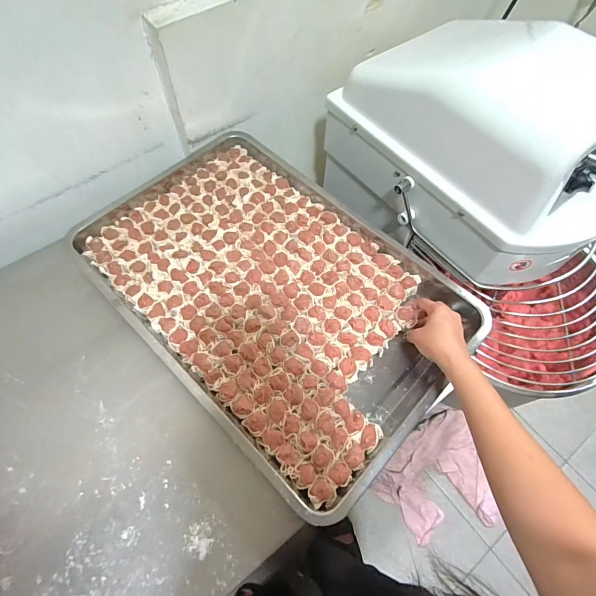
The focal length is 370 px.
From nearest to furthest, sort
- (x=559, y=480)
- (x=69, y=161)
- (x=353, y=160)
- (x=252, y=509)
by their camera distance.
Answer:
(x=559, y=480), (x=252, y=509), (x=69, y=161), (x=353, y=160)

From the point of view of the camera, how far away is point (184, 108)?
2.089 ft

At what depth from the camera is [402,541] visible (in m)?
1.120

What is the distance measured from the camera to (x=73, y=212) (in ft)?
2.191

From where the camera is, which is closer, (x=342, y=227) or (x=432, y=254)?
(x=342, y=227)

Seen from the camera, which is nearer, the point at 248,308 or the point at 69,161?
the point at 248,308

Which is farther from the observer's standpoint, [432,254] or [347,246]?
[432,254]

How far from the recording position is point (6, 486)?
0.467 m

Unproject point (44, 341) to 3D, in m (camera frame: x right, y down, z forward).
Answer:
(-0.383, 0.066, 0.554)

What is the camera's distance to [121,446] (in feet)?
1.625

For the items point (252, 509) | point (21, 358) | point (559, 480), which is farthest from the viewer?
point (21, 358)

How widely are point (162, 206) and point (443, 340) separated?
0.506 meters

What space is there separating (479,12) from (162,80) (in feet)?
2.697

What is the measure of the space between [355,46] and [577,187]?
0.532 metres

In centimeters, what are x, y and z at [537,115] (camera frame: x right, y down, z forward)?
(33.4, -25.4, 51.2)

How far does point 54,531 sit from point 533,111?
2.741ft

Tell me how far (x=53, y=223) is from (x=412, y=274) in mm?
638

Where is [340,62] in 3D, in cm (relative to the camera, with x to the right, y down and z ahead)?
(9.2, -50.7, 79.2)

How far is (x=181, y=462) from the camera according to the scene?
1.602 feet

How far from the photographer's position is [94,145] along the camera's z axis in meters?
0.632

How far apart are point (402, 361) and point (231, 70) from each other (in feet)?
1.888

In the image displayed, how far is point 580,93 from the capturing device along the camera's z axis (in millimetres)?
523

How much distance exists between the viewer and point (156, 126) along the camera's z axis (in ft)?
2.166
